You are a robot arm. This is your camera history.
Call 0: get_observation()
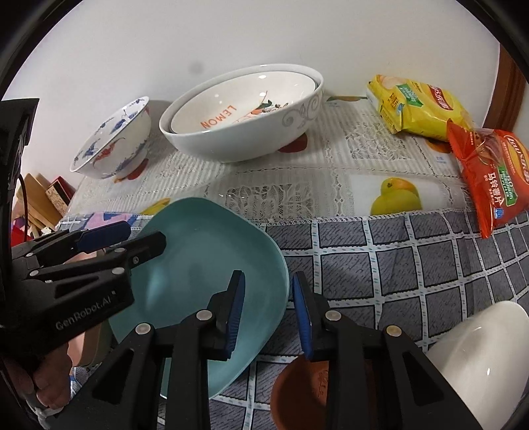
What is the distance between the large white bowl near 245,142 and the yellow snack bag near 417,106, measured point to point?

8.0 inches

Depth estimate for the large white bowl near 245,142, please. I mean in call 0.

6.5 inches

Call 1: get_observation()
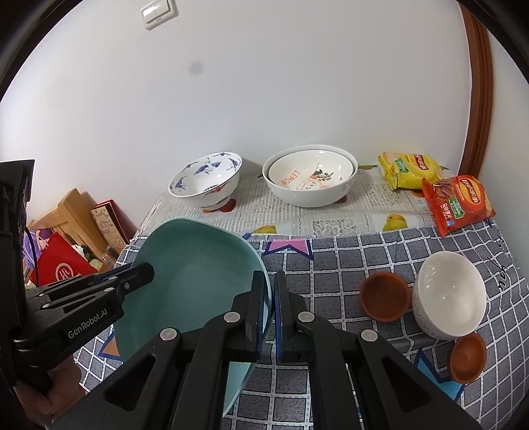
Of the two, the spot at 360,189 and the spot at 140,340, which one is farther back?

the spot at 360,189

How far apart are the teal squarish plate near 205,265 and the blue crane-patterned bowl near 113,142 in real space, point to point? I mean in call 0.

8.3 inches

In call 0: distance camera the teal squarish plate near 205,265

6.2 inches

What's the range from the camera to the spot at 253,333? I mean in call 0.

4.8 inches

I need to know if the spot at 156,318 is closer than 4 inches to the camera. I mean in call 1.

no

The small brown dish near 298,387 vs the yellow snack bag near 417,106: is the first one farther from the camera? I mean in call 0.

no

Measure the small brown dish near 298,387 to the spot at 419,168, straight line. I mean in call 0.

9.0 inches

